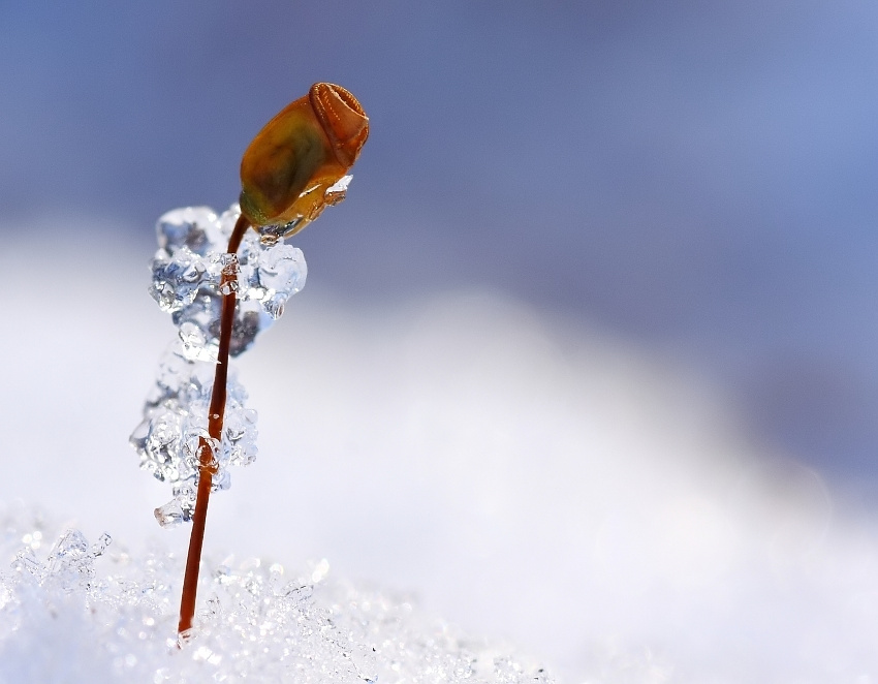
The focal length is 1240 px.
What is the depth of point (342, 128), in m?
0.027
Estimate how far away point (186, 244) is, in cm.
3.1
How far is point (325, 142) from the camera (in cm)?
2.7
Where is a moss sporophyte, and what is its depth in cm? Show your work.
Pixel: (234, 302)
Opposite edges: (181, 641), (317, 83)
Span in the image = sqrt((317 - 181)**2 + (641 - 83)**2) = 574 px
Real span ~ 1.4 cm
Distance from the camera = focal length * real span / span in the image = 1240 * 1.4 / 574 = 3.0 cm
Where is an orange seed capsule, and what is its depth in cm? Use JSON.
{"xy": [302, 159], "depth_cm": 2.7}
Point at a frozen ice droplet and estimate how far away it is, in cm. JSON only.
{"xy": [283, 270], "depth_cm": 3.0}
